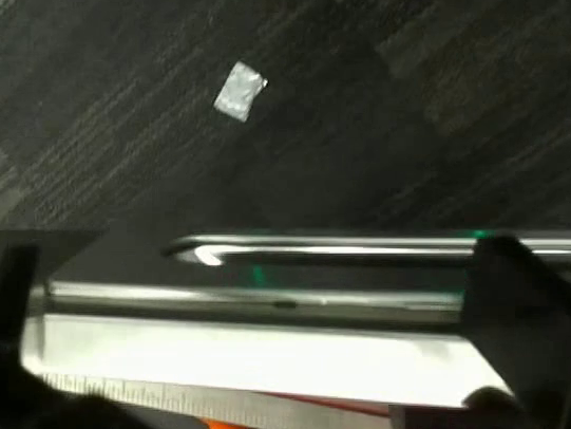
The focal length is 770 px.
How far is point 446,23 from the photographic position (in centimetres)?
104.8

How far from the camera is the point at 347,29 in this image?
3.517 ft

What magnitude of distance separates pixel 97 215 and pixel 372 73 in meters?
0.462

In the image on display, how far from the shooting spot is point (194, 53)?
3.654 feet

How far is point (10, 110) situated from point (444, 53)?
2.123ft

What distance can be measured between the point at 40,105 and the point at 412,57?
1.808 ft

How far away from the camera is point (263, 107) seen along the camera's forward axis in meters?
1.116

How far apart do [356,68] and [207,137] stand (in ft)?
0.749

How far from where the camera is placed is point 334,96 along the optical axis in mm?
1094

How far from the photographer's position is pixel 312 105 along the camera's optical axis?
3.616ft

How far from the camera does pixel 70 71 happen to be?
115.2cm

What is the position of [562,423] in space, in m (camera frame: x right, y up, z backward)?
(0.043, -0.033, -0.130)

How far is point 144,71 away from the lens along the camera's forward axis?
1132mm

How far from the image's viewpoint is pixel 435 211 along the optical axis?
43.38 inches

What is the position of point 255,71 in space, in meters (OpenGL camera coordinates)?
(-0.044, 0.200, -1.107)

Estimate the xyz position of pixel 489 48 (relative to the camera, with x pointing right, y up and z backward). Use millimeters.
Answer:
(248, 207, -1045)
